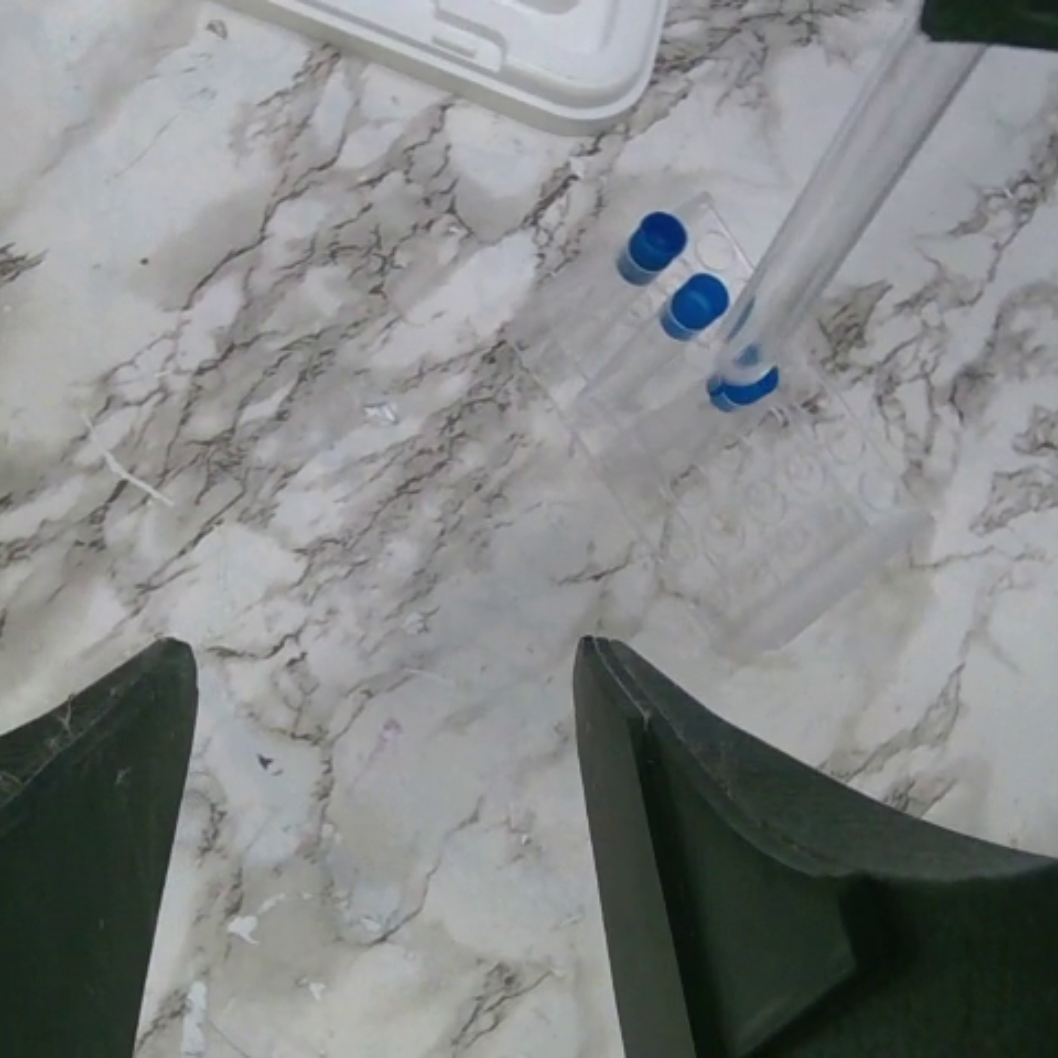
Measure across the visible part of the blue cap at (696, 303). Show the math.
True size ≈ 1.8 cm
Edges: (668, 333), (719, 281)
Size in the image = sqrt((719 - 668)^2 + (333 - 281)^2) = 73 px
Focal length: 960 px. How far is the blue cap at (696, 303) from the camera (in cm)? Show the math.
Depth = focal length * true size / size in the image = 960 * 1.8 / 73 = 23.7 cm
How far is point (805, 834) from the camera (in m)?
0.074
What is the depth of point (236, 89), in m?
0.320
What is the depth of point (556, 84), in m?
0.331
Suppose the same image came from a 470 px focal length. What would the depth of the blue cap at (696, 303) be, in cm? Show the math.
Depth = focal length * true size / size in the image = 470 * 1.8 / 73 = 11.6 cm
